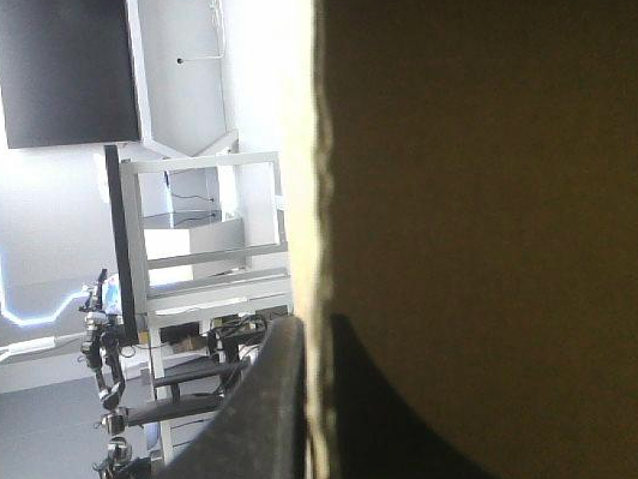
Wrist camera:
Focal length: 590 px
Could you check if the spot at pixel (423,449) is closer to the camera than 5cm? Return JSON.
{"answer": false}

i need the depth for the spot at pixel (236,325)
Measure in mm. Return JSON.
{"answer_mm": 3326}

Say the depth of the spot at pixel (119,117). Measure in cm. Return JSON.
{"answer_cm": 475.7}

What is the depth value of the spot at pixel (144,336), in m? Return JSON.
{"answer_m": 2.814}

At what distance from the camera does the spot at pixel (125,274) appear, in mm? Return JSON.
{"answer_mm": 2419}

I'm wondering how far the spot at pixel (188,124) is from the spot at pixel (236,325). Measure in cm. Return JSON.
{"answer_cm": 239.6}

